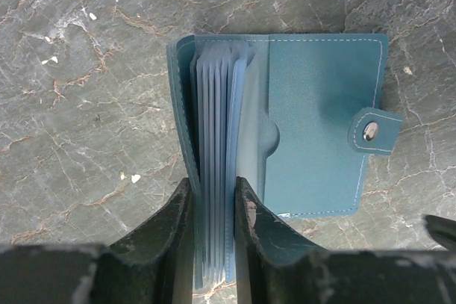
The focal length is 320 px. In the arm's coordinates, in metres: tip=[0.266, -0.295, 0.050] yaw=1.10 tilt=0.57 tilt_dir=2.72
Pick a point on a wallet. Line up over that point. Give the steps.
Wallet: pixel (287, 133)
Going straight down, the gripper lands at: (215, 185)
Gap right in the picture: about 0.038 m
Gap up in the picture: about 0.015 m
Picture right, in the arm's axes = (cos(yaw), sin(yaw)) = (cos(1.10), sin(1.10)) = (0.454, 0.891)
Picture up, in the arm's axes = (-sin(yaw), cos(yaw)) = (-0.891, 0.454)
Move = gap right * picture right + gap up * picture up = 0.038 * (0.454, 0.891) + 0.015 * (-0.891, 0.454) = (0.004, 0.041) m
New position = tip + move = (0.266, -0.295) + (0.004, 0.041) = (0.270, -0.254) m
Length of the move = sqrt(0.004^2 + 0.041^2) = 0.041 m
Already lined up (within 0.02 m)? 0.041 >= 0.02, so no
